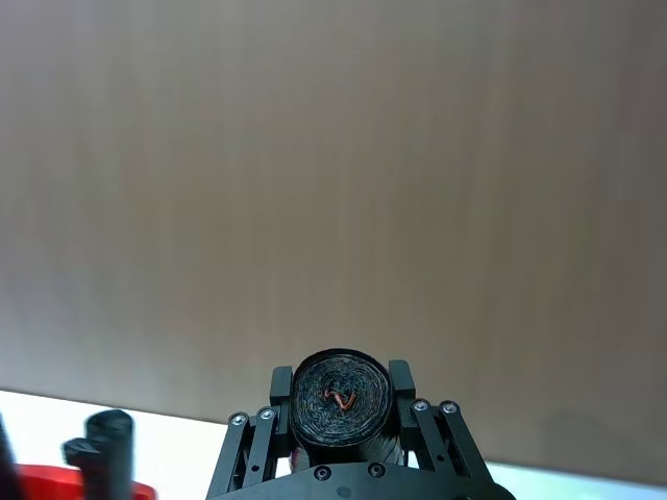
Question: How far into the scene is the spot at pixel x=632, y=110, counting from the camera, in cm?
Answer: Estimated at 35 centimetres.

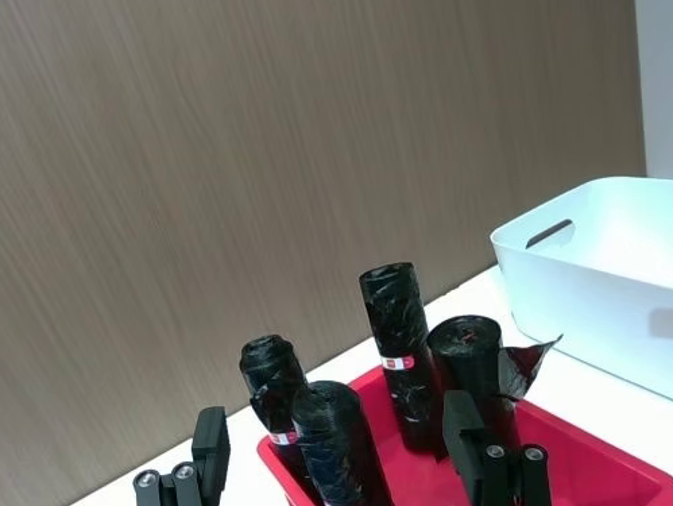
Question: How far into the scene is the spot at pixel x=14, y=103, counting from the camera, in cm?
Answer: Estimated at 44 centimetres.

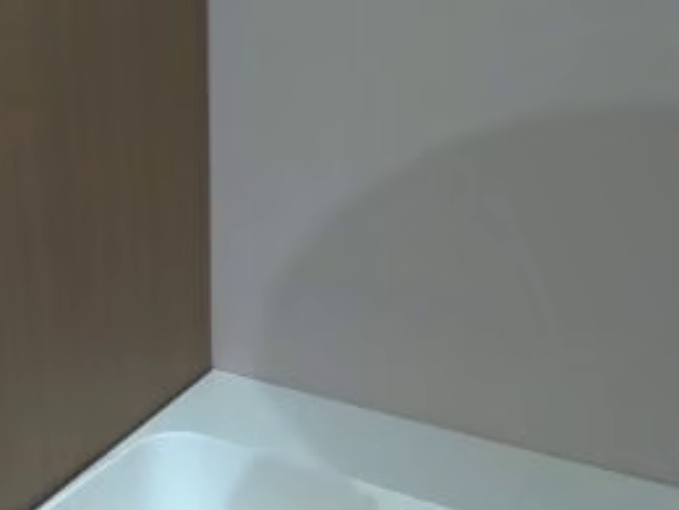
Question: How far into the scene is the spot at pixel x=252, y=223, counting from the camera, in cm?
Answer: Estimated at 88 centimetres.

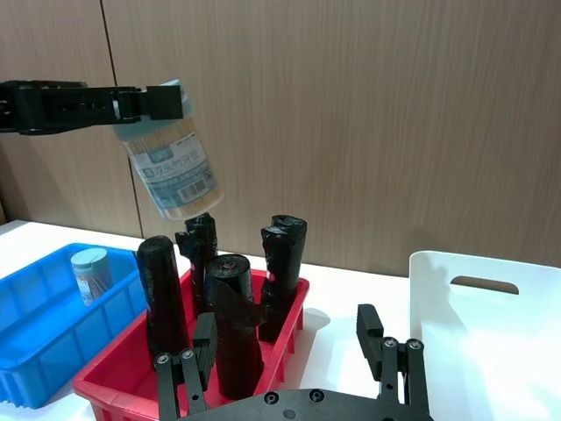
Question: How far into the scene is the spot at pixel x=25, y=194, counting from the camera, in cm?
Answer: Estimated at 82 centimetres.

